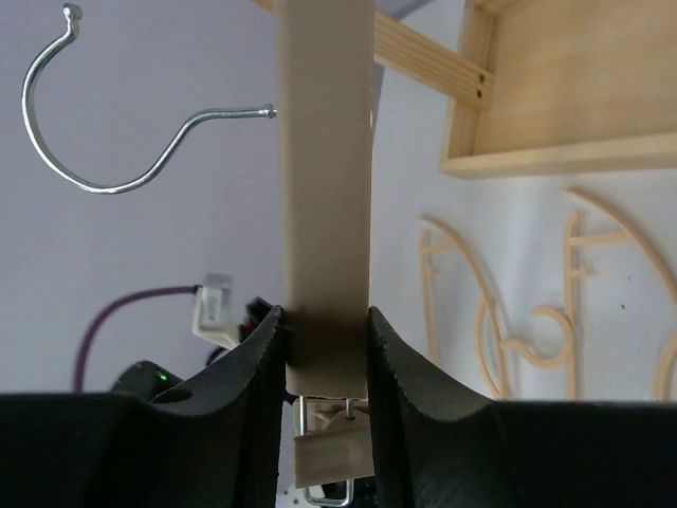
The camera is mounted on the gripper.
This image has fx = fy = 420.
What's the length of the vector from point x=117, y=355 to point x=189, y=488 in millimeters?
It comes to 719 mm.
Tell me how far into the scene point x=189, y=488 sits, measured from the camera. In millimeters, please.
Estimated at 51 mm.
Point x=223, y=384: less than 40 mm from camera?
Nope
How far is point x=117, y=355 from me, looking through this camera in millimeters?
The depth is 670 mm.
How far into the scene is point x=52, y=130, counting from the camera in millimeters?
The depth is 594 mm.
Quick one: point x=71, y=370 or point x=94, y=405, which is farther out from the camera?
It would be point x=71, y=370.
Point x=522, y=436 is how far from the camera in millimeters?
It's about 32 mm away.
